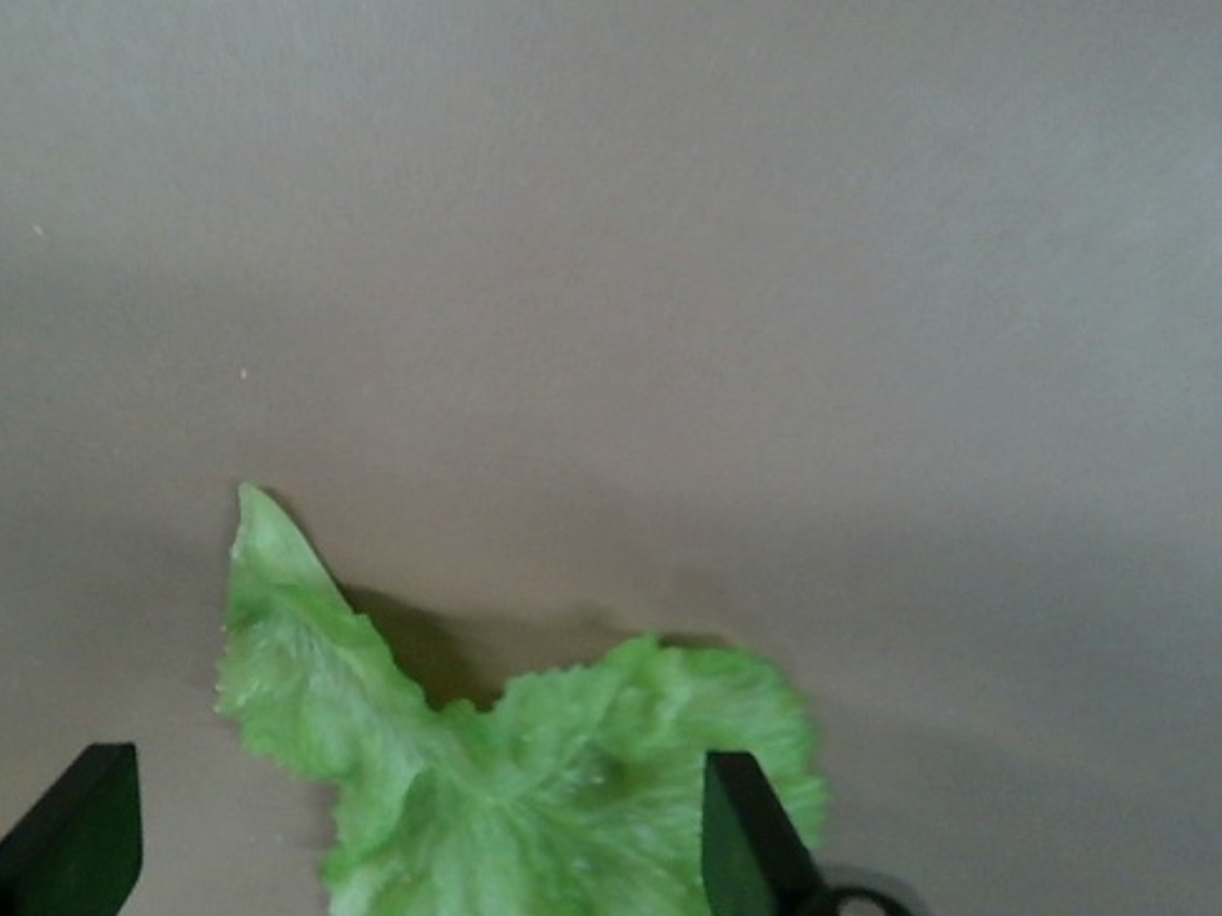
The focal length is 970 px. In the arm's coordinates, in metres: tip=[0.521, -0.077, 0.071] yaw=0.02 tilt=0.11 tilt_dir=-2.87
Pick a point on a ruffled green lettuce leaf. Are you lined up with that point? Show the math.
Ruffled green lettuce leaf: pixel (513, 864)
Spot straight below the gripper: (477, 619)
Gap right in the image ≈ 0.009 m
Gap up in the image ≈ -0.057 m
Image right, in the arm's axes = (cos(yaw), sin(yaw)) = (cos(0.02), sin(0.02)) = (1.000, 0.020)
Image up, in the arm's axes = (-sin(yaw), cos(yaw)) = (-0.020, 1.000)
Move = gap right · image right + gap up · image up = 0.009 · (1.000, 0.020) + (-0.057) · (-0.020, 1.000) = (0.010, -0.057) m
New position = tip + move = (0.521, -0.077) + (0.010, -0.057) = (0.531, -0.134) m
Distance to move = √(0.010² + (-0.057)²) = 0.058 m
Lined up (within 0.02 m)? 0.058 ≥ 0.02, so no
